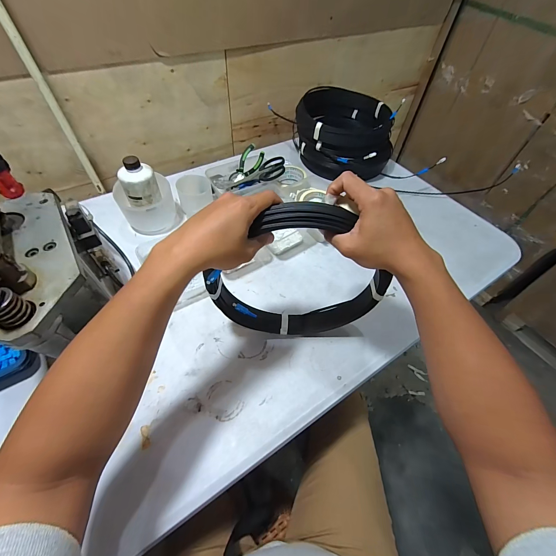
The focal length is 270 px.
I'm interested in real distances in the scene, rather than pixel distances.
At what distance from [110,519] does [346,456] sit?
388 millimetres

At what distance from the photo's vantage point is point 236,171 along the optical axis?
29.23 inches

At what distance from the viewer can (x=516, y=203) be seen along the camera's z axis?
43.73 inches

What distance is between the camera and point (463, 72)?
1101 mm

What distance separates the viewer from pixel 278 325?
0.517 metres

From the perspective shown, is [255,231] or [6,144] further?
[6,144]

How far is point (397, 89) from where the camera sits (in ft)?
3.963

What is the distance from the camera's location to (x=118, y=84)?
68.2 centimetres

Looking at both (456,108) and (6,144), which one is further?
(456,108)

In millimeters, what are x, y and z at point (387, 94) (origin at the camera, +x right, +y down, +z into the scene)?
(485, -815, 1208)

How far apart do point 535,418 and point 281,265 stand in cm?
47.6

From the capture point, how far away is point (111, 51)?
632 mm

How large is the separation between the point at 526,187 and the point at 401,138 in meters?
0.633

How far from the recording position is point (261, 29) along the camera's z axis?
0.782 meters

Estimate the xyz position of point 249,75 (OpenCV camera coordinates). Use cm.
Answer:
(-9.1, -63.7, 85.4)

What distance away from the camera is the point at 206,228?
0.281m

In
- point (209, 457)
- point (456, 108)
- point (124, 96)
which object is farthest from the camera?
point (456, 108)

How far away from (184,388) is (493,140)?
1.432 meters

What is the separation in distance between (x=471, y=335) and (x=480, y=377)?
0.138ft

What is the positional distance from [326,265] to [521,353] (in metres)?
1.326

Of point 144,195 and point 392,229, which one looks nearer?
point 392,229

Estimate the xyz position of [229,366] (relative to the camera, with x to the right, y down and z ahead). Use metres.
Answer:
(-0.088, 0.158, 0.487)

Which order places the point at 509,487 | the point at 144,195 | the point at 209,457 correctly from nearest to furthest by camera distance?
the point at 509,487, the point at 209,457, the point at 144,195
